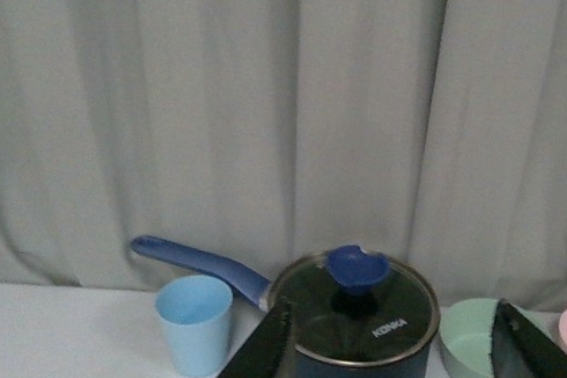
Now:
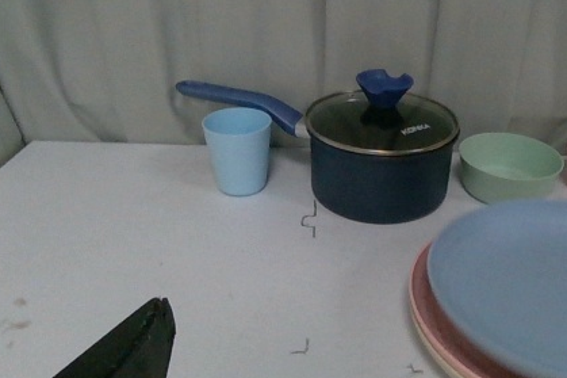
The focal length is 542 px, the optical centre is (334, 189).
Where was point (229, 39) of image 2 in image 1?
[189, 200]
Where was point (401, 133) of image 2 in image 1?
[373, 334]
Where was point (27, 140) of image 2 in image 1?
out of view
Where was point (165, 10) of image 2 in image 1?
[119, 168]
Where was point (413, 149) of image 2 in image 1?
[386, 358]
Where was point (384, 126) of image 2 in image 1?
[357, 314]
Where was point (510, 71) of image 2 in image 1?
[498, 239]
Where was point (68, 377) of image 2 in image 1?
on the gripper
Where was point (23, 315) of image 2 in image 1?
out of view
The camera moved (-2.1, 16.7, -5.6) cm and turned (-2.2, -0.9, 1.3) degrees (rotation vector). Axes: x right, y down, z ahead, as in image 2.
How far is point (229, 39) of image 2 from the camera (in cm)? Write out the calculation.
Match in image 1: (189, 200)
Lens distortion: small
Without the rotation = (189, 200) rotated by (2.2, 0.9, -1.3) degrees = (198, 182)
Shift in y = 182 - 39 = 143 px
Pixels from centre = 182 - 189 = -7 px
Depth = (focal length × move down - pixels from centre × move ahead) / shift = (542 × 16.7 - (-7) × (-5.6)) / 143 = (9051.4 - 39.2) / 143 = 9012.2 / 143 = 63.0 cm
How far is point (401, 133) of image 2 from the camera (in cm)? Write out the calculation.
Match in image 1: (373, 334)
Lens distortion: small
Without the rotation = (373, 334) rotated by (2.2, 0.9, -1.3) degrees = (384, 311)
Shift in y = 311 - 133 = 178 px
Pixels from centre = 311 - 189 = 122 px
Depth = (focal length × move down - pixels from centre × move ahead) / shift = (542 × 16.7 - 122 × (-5.6)) / 178 = (9051.4 - (-683.2)) / 178 = 9734.6 / 178 = 54.7 cm
